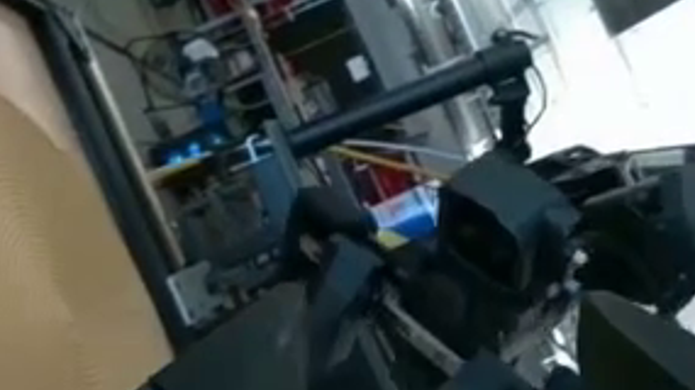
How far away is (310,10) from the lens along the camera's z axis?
4.59 meters

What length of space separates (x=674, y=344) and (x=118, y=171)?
2.305 ft

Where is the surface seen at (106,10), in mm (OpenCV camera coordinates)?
(-1135, -870, 3756)

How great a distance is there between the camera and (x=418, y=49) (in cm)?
480.2

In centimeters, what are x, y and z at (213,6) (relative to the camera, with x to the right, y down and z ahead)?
(-76.3, -108.2, 453.5)

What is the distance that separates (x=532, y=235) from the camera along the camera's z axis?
322 millimetres

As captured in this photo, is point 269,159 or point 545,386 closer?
point 545,386

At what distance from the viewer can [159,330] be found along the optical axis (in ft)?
2.34

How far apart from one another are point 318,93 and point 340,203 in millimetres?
4153

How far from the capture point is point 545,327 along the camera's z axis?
14.57 inches

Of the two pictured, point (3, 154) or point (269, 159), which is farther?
point (269, 159)

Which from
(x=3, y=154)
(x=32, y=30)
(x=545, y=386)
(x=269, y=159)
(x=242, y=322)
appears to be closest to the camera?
(x=242, y=322)

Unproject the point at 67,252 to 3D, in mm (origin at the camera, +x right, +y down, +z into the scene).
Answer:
(-205, 42, 589)

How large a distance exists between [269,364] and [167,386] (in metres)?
0.01

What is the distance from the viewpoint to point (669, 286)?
347mm

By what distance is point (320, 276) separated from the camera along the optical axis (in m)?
0.36

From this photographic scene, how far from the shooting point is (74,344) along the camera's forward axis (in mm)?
533

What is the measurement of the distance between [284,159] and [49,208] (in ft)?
1.66

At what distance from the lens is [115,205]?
0.73m

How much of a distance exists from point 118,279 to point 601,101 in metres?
4.35

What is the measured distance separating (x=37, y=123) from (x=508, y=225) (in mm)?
462

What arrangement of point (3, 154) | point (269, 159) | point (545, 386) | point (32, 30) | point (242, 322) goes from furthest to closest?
point (269, 159)
point (32, 30)
point (3, 154)
point (545, 386)
point (242, 322)

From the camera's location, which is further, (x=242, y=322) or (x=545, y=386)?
(x=545, y=386)
